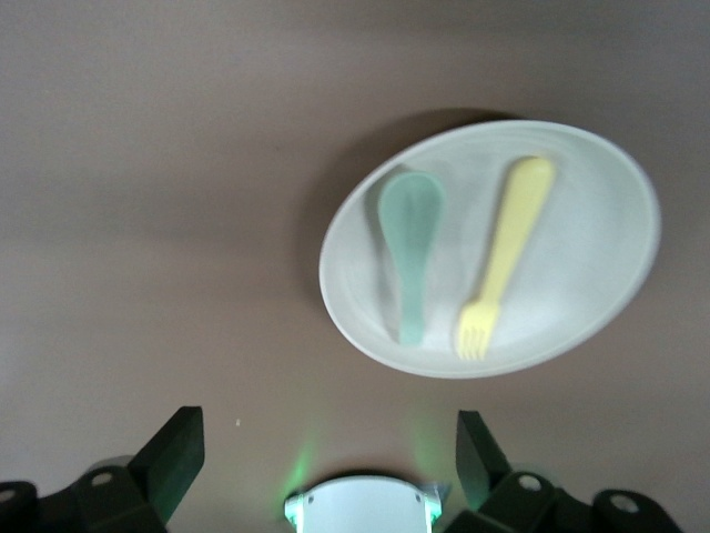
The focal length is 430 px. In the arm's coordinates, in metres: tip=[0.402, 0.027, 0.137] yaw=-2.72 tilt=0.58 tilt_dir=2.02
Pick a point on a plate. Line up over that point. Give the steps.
Plate: pixel (587, 212)
Where the gripper would land: (336, 245)
Error right in the picture ≈ 0.154 m
Error up in the picture ≈ 0.014 m
Picture right, in the arm's axes = (cos(yaw), sin(yaw)) = (cos(-2.72), sin(-2.72)) = (-0.912, -0.409)
Picture up, in the arm's axes = (-sin(yaw), cos(yaw)) = (0.409, -0.912)
Move = error right * picture right + error up * picture up = 0.154 * (-0.912, -0.409) + 0.014 * (0.409, -0.912) = (-0.135, -0.076) m
New position = tip + move = (0.402, 0.027) + (-0.135, -0.076) = (0.267, -0.049) m
Distance to move = sqrt((-0.135)^2 + (-0.076)^2) = 0.155 m
Lined up before moving (within 0.02 m)? 0.155 >= 0.02, so no
